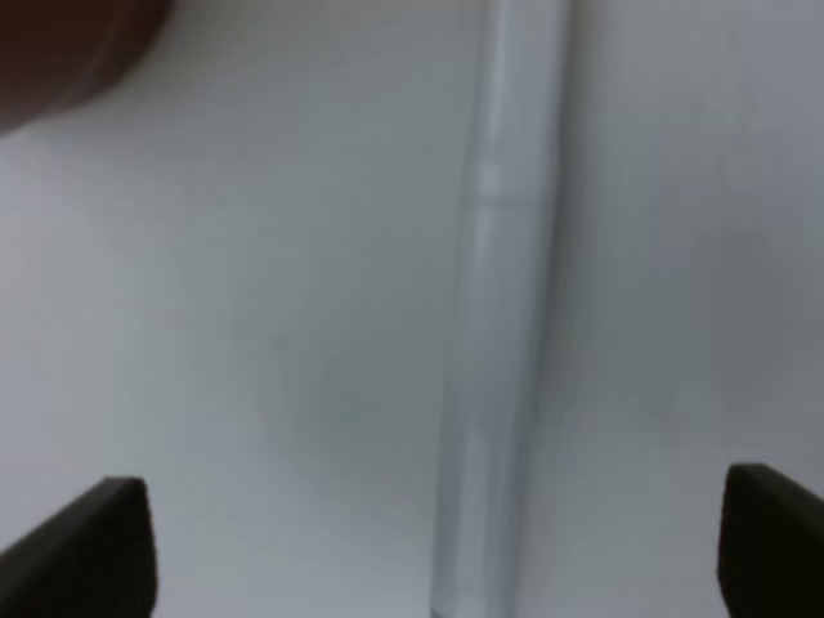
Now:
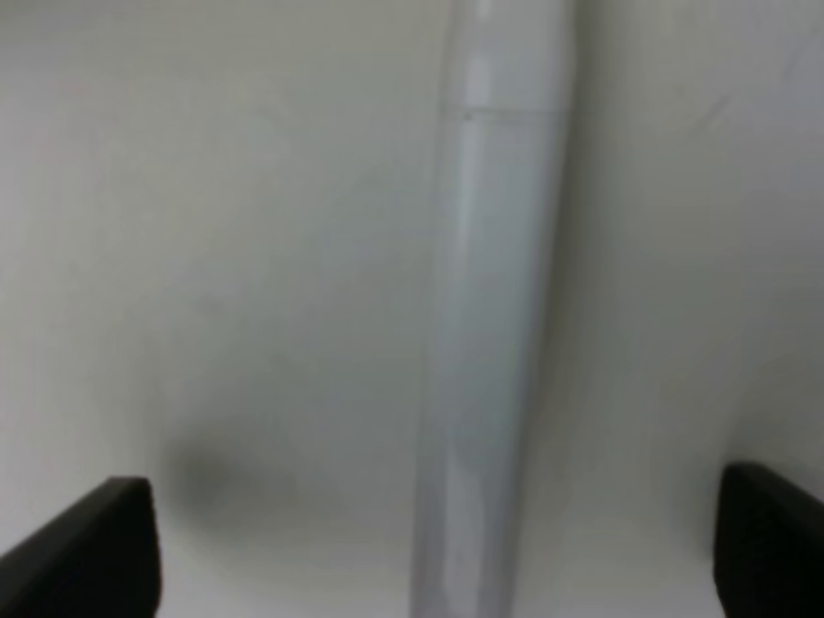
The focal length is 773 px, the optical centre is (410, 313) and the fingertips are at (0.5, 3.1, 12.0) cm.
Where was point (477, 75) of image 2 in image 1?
[487, 173]
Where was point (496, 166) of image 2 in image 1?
[501, 238]
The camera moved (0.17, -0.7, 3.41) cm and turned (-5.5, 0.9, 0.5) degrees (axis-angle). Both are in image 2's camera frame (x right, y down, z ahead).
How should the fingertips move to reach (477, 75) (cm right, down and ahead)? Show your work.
Match in image 1: (487, 173)
Lens distortion: small
With the camera's turn undone = (487, 173) rotated by (5.5, -0.9, -0.5) degrees = (475, 94)
Parallax in y = 94 - 75 = 19 px
Pixels from centre = 94 - 313 = -219 px
Depth = (focal length · move down - pixels from centre · move ahead) / parallax = (773 · (-0.7) - (-219) · 3.41) / 19 = (-541.1 - (-746.79)) / 19 = 205.69 / 19 = 10.8 cm
Right of the camera = (x - centre x) · depth / focal length = (477 - 410) · 10.8 / 773 = 0.9 cm
Down from the camera = (y - centre y) · depth / focal length = (75 - 313) · 10.8 / 773 = -3.3 cm
From the fingertips = (right, down, depth) - fingertips = (0.9, -3.3, 10.8) - (0.5, 3.1, 12.0) = (0.4, -6.4, -1.2) cm
Would closing now pinch that exact spot? no
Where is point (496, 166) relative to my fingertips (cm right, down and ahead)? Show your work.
Match in image 1: (501, 238)
Lens distortion: small, but the parallax is too slight for a reliable depth
Depth ≈ 10.5 cm
Right of the camera = (x - centre x) · depth / focal length = (496 - 410) · 10.5 / 773 = 1.2 cm
Down from the camera = (y - centre y) · depth / focal length = (166 - 313) · 10.5 / 773 = -2.0 cm
From the fingertips = (right, down, depth) - fingertips = (1.2, -2.0, 10.5) - (0.5, 3.1, 12.0) = (0.7, -5.1, -1.5) cm
Would closing now pinch that exact spot? no
